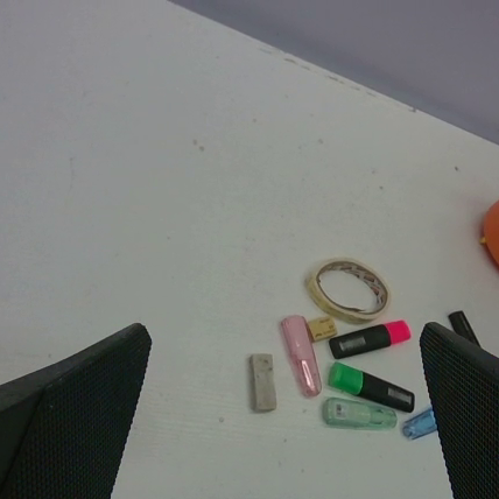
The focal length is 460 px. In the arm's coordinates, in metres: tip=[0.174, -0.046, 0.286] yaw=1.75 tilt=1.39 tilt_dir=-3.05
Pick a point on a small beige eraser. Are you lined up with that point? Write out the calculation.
Small beige eraser: at (262, 366)
Where the gripper would land if lowered vertically: (146, 471)
Gap right in the picture ≈ 0.092 m
Gap up in the picture ≈ 0.100 m
Picture right, in the arm's axes = (cos(yaw), sin(yaw)) = (cos(1.75), sin(1.75)) = (-0.178, 0.984)
Picture up, in the arm's axes = (-sin(yaw), cos(yaw)) = (-0.984, -0.178)
Move = gap right × picture right + gap up × picture up = 0.092 × (-0.178, 0.984) + 0.100 × (-0.984, -0.178) = (-0.115, 0.073) m
Goal = tip + move = (0.174, -0.046) + (-0.115, 0.073) = (0.059, 0.027) m
Distance to move = √((-0.115)² + 0.073²) = 0.136 m
Lined up (within 0.02 m)? 0.136 ≥ 0.02, so no
